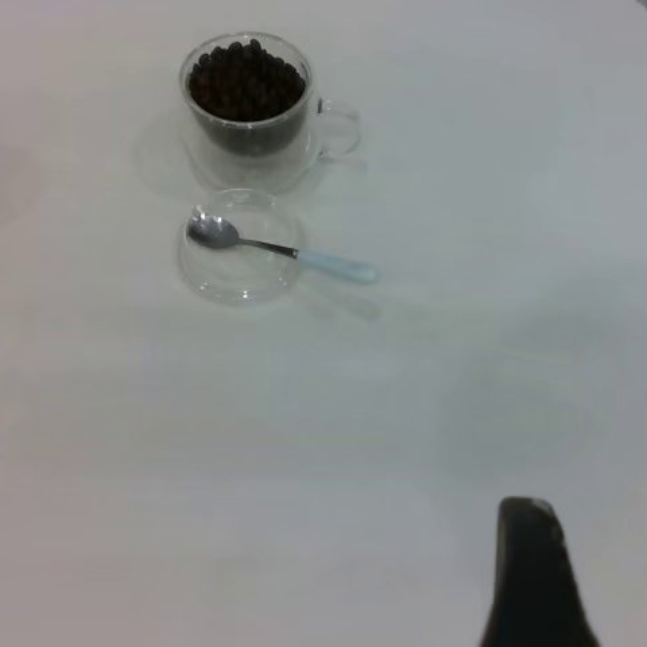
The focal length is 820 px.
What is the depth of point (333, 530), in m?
0.467
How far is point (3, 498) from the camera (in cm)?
46.6
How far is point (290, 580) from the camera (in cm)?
45.2
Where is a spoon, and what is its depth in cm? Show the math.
Location: (213, 232)
Endpoints: (189, 224), (370, 282)
Size in the image = sqrt((370 - 189)^2 + (282 - 224)^2) = 190 px
Real size ≈ 13.2 cm
Distance = focal length * real size / size in the image = 820 * 13.2 / 190 = 57.0 cm
